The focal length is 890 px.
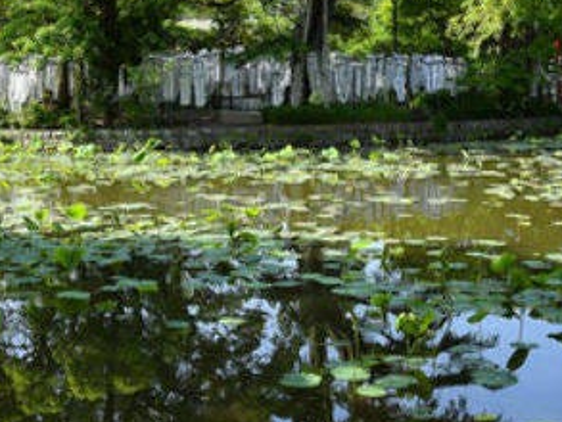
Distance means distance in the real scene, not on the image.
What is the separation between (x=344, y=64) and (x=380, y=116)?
8.59ft

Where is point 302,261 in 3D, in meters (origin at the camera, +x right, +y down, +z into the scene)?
(0.13, 0.33, 5.95)

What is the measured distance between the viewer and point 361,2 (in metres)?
24.0

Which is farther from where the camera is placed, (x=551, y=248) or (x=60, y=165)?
(x=60, y=165)

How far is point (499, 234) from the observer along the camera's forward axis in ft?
23.6

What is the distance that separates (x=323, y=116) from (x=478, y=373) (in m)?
13.8

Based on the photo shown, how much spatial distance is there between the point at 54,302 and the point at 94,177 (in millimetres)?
6301

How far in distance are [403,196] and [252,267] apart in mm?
4285

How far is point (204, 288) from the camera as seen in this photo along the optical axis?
204 inches

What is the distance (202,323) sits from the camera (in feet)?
14.7

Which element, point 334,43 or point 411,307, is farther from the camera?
point 334,43

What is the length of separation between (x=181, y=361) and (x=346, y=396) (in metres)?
0.79

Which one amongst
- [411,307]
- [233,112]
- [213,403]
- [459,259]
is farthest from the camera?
[233,112]

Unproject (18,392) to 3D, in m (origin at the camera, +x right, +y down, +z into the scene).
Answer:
(-1.03, 0.71, 3.46)

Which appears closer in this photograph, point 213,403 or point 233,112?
point 213,403

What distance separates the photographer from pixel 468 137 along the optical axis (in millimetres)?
19709

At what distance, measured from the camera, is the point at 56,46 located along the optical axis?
1520 cm

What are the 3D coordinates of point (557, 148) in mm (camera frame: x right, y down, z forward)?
(5193, -1195, 17228)

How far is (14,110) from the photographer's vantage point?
17199 millimetres

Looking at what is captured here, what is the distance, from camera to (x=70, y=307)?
15.3 feet

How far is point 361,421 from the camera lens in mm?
3252

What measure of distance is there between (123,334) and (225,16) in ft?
55.3

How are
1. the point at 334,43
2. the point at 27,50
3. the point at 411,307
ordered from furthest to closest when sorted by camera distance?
the point at 334,43 > the point at 27,50 > the point at 411,307
